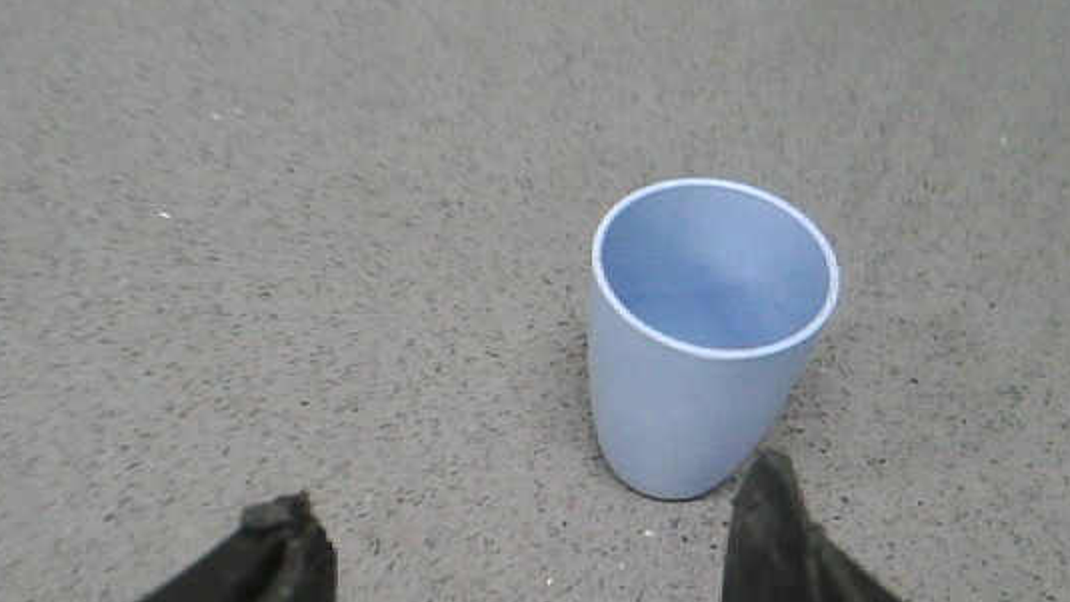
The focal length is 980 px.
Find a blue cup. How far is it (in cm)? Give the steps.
Location: (717, 279)
Edges: (704, 491), (720, 181)
Size in pixels = √((720 − 704)² + (491 − 181)²) = 310 px
True size ≈ 11.4 cm
Distance = focal length × true size / size in pixels = 980 × 11.4 / 310 = 36.0 cm
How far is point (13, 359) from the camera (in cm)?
40.7
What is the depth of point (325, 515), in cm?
36.7
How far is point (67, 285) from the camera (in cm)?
43.5
